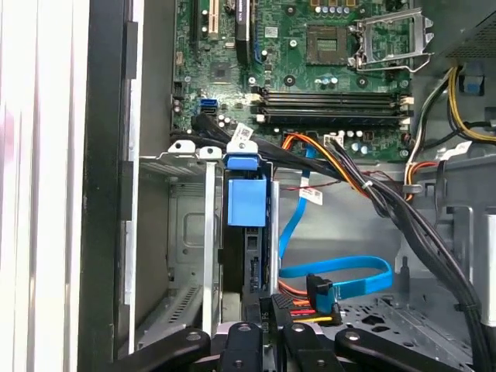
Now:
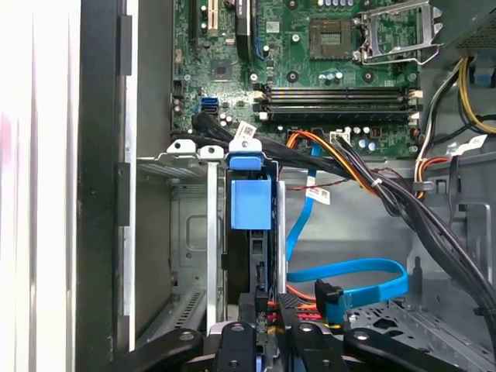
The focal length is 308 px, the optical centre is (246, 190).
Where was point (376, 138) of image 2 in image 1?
[368, 141]
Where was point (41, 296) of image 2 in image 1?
[40, 289]
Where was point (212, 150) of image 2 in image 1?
[211, 151]
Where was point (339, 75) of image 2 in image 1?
[334, 80]
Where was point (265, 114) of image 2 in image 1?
[262, 116]
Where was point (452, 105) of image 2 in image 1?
[442, 111]
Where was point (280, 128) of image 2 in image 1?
[276, 130]
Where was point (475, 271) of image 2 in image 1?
[457, 270]
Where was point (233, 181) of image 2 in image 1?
[231, 181]
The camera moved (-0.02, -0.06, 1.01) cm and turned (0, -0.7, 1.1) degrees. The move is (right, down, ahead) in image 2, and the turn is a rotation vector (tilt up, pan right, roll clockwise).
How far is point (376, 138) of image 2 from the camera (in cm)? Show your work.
In image 1: (368, 141)
Lens distortion: small
With the camera's turn undone = (368, 141) rotated by (0, 0.7, -1.1) degrees = (371, 138)
Shift in x = 371 - 376 = -5 px, too small to triangulate
Estimated depth ≈ 29.9 cm
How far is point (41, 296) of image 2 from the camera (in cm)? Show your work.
In image 1: (40, 289)
Lens distortion: small
With the camera's turn undone = (40, 289) rotated by (0, 0.7, -1.1) degrees = (47, 292)
Shift in x = 47 - 41 = 6 px, too small to triangulate
Estimated depth ≈ 32.3 cm
